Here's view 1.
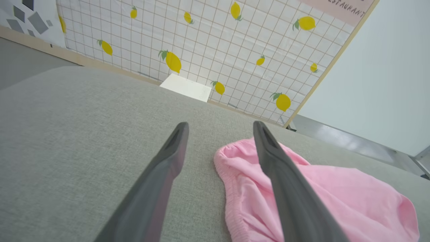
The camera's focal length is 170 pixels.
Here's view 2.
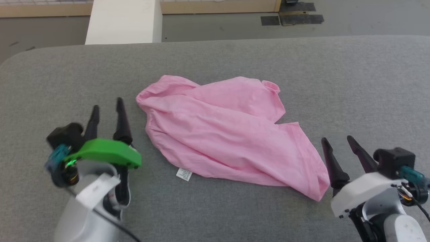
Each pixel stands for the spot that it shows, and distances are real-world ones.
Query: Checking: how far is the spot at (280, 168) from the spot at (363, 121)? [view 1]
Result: 1304 mm
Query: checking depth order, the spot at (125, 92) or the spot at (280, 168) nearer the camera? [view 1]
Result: the spot at (280, 168)
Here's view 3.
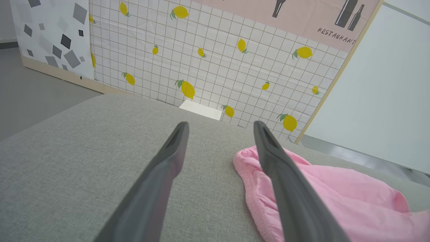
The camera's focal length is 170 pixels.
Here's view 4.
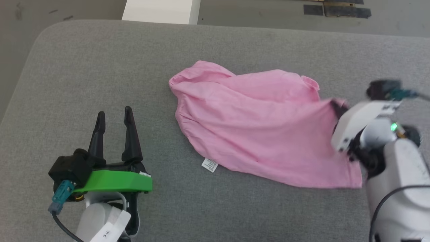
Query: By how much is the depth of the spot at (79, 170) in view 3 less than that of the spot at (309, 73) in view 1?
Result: 527 mm
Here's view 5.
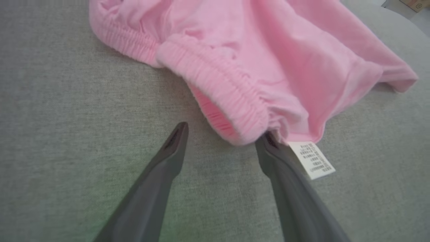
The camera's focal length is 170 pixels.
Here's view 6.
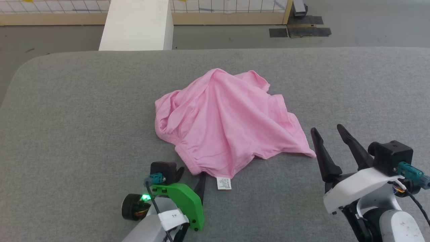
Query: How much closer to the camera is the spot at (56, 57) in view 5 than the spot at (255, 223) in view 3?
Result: 89 mm
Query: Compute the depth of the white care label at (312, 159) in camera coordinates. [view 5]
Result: 108 mm
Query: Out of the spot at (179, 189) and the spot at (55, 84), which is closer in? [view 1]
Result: the spot at (179, 189)
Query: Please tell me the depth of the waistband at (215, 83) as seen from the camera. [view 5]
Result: 78 mm
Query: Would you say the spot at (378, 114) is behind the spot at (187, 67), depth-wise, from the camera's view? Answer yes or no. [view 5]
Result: yes
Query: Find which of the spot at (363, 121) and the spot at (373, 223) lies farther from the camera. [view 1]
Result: the spot at (363, 121)
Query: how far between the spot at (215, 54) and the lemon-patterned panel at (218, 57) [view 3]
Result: 17 mm
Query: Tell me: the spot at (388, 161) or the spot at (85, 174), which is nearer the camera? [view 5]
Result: the spot at (85, 174)
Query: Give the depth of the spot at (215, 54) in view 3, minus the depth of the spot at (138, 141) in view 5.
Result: 695 mm
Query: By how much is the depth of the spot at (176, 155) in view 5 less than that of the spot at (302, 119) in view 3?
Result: 784 mm
